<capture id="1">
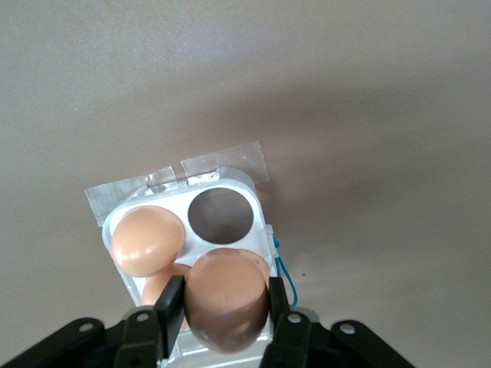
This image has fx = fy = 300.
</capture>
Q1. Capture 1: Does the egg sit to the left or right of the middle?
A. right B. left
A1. B.

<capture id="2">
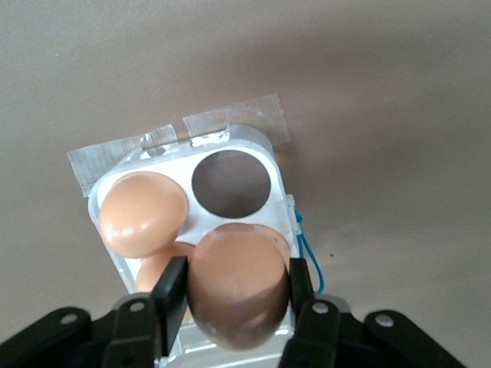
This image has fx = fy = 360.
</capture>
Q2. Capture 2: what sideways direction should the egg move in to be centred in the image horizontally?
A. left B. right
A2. B.

